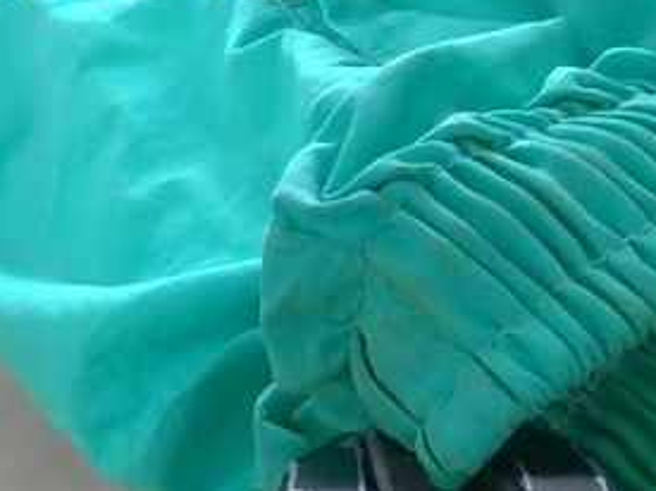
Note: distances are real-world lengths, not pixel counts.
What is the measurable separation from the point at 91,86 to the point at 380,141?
0.366ft

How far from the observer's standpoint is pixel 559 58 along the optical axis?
5.08 inches

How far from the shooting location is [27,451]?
0.638 feet

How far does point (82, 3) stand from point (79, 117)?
0.113 ft

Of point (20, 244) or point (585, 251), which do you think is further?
point (20, 244)

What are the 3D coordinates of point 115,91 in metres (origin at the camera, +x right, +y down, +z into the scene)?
(-0.043, -0.031, 0.197)

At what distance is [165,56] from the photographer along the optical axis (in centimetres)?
19.8

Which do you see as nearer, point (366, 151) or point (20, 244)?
point (366, 151)

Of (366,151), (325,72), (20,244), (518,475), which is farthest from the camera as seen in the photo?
(20,244)

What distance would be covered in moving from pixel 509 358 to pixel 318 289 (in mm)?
22

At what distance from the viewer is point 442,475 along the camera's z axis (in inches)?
3.10

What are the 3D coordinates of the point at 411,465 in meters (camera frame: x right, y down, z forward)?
(0.007, 0.019, 0.079)

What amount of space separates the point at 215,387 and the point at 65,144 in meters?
0.10

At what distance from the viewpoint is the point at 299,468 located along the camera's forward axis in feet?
0.25

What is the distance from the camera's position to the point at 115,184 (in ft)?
0.60

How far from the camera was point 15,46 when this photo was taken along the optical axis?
0.767 feet

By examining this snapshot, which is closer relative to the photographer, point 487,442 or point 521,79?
point 487,442

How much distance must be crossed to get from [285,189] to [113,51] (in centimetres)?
12.3

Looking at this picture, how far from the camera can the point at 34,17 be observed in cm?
23.0

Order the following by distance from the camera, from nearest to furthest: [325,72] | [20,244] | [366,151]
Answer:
1. [366,151]
2. [325,72]
3. [20,244]

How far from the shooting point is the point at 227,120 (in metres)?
0.17

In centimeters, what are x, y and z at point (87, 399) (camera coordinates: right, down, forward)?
(-3.8, 2.5, 14.7)
